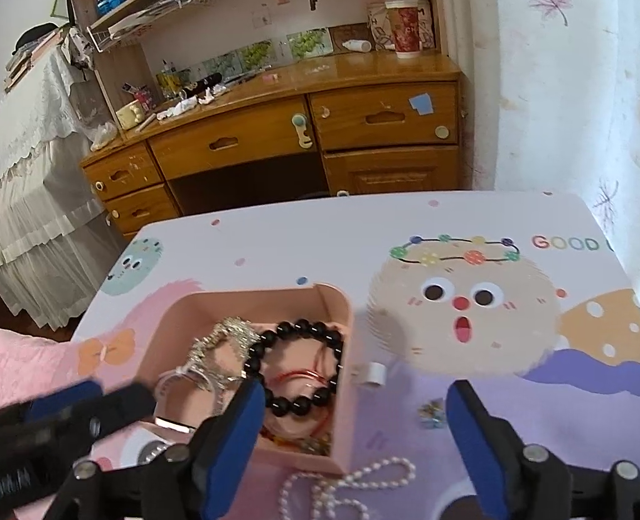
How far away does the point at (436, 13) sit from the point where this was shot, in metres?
The point at (436, 13) sits about 0.787 metres away.
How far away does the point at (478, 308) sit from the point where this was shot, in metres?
The point at (478, 308) sits about 0.263 metres away.
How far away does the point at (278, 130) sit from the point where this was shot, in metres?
The point at (278, 130) sits about 0.792 metres away.
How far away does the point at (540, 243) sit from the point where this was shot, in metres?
The point at (540, 243) sits about 0.299 metres away.
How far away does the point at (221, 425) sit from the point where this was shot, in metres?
The point at (221, 425) sits about 0.088 metres away.
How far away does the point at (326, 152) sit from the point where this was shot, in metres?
The point at (326, 152) sits about 0.821 metres away.
